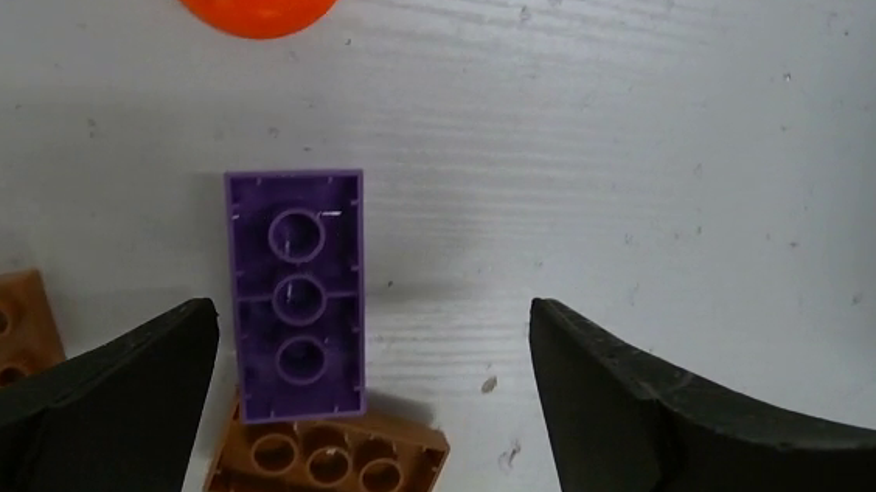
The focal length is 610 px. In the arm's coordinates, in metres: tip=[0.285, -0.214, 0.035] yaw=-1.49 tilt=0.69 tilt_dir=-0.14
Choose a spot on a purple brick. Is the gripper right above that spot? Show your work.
Purple brick: pixel (297, 225)
Going straight down, the gripper lands at: (368, 312)
Error right in the image ≈ -0.016 m
Error up in the image ≈ 0.022 m
Image right, in the arm's axes = (cos(yaw), sin(yaw)) = (cos(-1.49), sin(-1.49)) = (0.081, -0.997)
Image up, in the arm's axes = (-sin(yaw), cos(yaw)) = (0.997, 0.081)
Move = error right × image right + error up × image up = -0.016 × (0.081, -0.997) + 0.022 × (0.997, 0.081) = (0.021, 0.018) m
Target = tip + move = (0.285, -0.214) + (0.021, 0.018) = (0.306, -0.196) m
Length of the move = √(0.021² + 0.018²) = 0.028 m
Lined up (within 0.02 m)? 0.028 ≥ 0.02, so no
